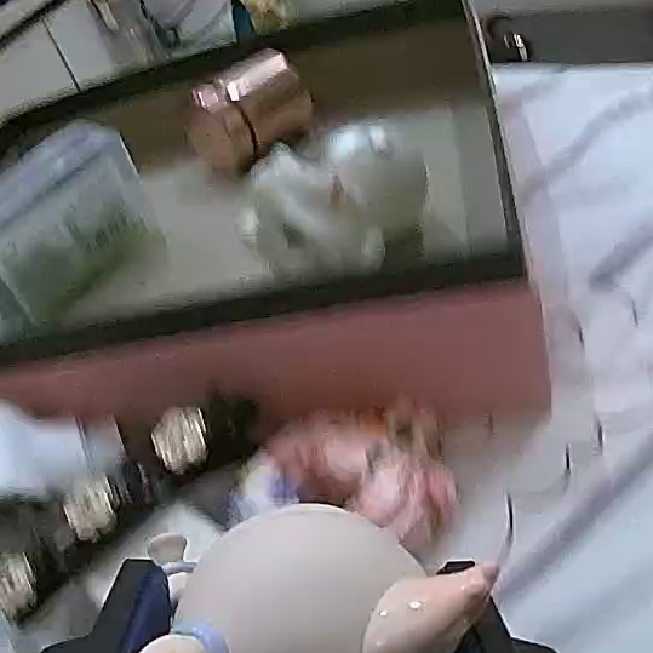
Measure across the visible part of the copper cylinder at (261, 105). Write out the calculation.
Physical size ≈ 6.4 cm
Opposite edges: (190, 144), (301, 84)
Size in pixels = √((301 - 190)² + (144 - 84)²) = 126 px
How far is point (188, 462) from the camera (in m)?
0.203
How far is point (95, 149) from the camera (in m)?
0.306
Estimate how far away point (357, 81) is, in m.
0.370
